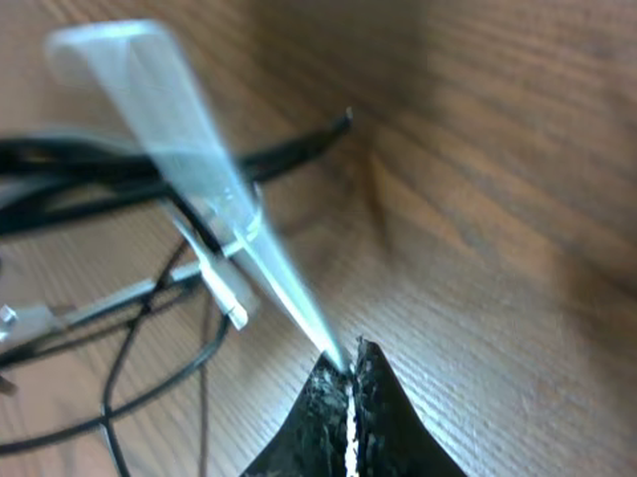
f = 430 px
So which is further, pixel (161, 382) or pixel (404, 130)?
pixel (161, 382)
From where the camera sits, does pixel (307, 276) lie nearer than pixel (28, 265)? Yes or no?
yes
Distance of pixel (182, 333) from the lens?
roughly 9.5 inches
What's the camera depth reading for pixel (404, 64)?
roughly 8.0 inches
